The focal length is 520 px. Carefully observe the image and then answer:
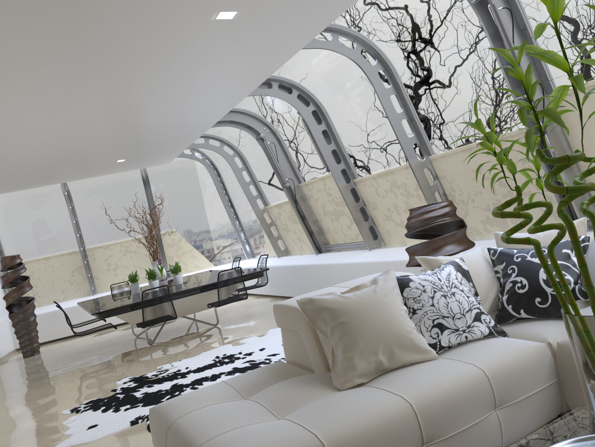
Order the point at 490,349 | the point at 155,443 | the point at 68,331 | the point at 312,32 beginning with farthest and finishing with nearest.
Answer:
1. the point at 68,331
2. the point at 312,32
3. the point at 155,443
4. the point at 490,349

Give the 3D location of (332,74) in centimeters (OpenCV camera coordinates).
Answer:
(43, -183, 632)

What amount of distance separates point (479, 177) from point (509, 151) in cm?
390

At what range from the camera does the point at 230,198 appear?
11274 mm

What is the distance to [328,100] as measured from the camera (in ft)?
22.3

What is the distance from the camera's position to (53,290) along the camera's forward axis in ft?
35.2

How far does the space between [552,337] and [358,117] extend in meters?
4.27

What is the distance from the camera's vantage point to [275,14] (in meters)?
3.89

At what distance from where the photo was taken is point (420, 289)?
2946 millimetres

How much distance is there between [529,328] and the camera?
2.90 m

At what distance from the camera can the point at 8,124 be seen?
5.15 m

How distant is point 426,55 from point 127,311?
474cm

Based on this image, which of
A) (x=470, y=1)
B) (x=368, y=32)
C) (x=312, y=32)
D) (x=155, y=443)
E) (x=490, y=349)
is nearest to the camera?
(x=490, y=349)

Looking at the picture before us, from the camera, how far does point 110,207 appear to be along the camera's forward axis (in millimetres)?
10722

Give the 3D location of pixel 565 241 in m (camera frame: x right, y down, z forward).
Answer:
(1.62, 0.11, 3.12)

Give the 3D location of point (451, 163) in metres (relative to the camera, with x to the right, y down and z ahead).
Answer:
(1.65, -0.64, 5.53)

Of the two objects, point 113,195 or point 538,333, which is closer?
point 538,333

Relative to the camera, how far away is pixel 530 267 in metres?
3.05

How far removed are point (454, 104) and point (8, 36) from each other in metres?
3.93

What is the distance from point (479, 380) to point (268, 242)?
828cm

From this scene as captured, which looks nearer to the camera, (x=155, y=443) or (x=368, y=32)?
(x=155, y=443)

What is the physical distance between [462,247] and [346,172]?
2840 mm

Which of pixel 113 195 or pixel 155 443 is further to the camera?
pixel 113 195
